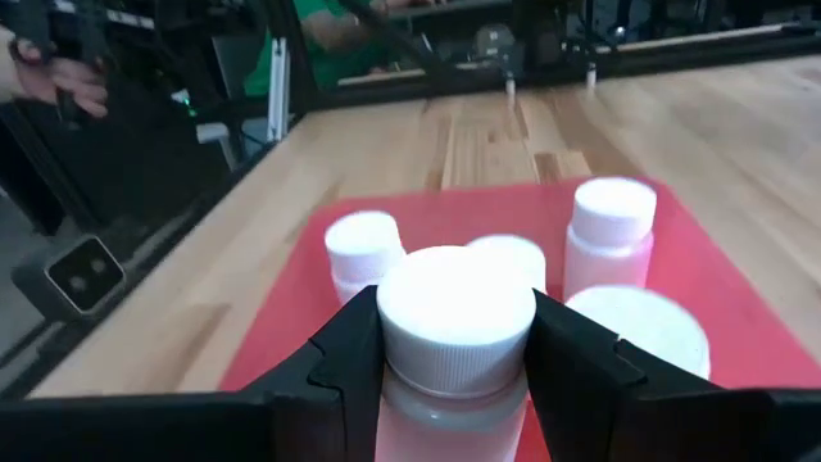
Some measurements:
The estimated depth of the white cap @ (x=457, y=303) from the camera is 3.5 inches.
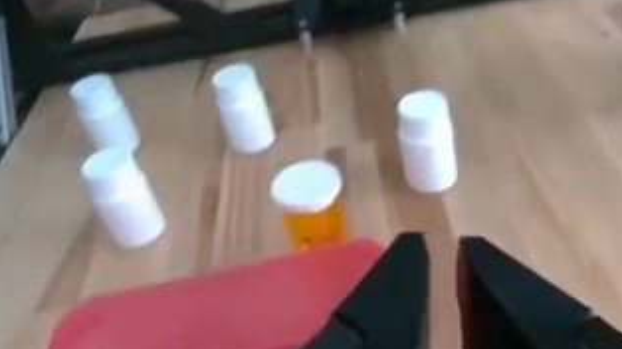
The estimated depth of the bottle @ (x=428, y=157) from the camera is 18.6 inches.
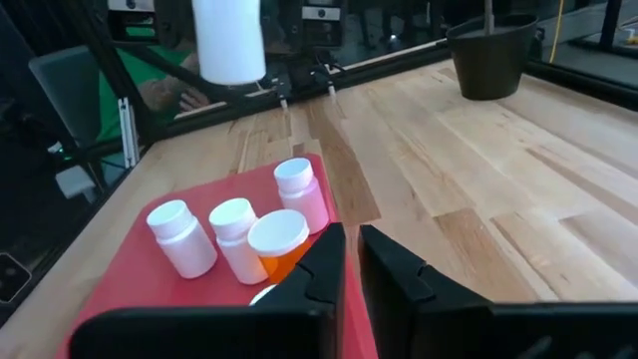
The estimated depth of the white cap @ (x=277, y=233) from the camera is 9.4 inches.
